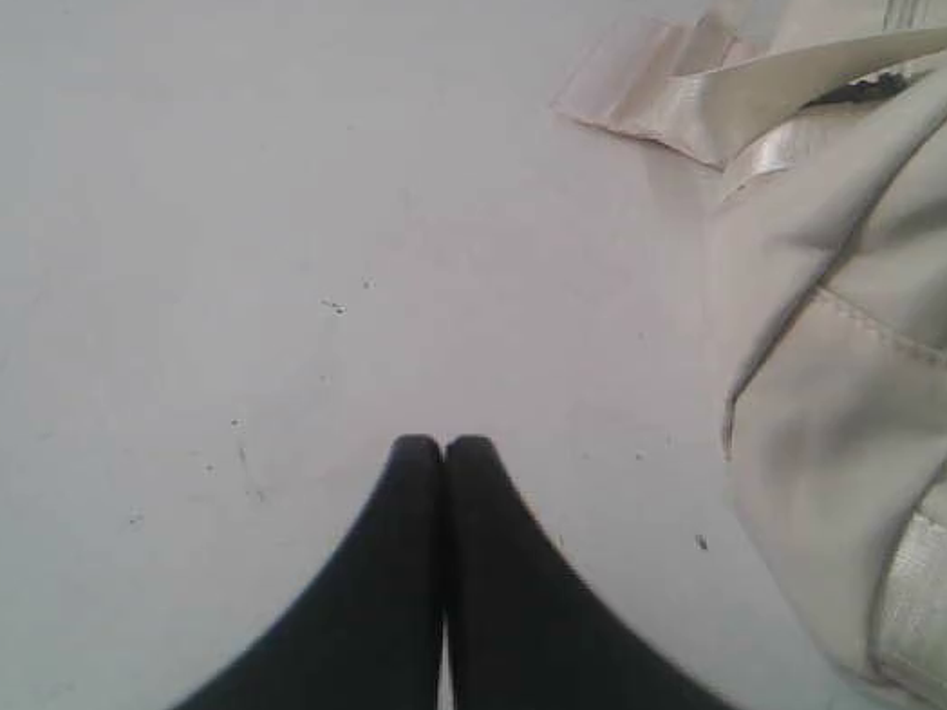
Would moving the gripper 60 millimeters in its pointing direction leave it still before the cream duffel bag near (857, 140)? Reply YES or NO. YES
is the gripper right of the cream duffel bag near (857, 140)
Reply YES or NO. NO
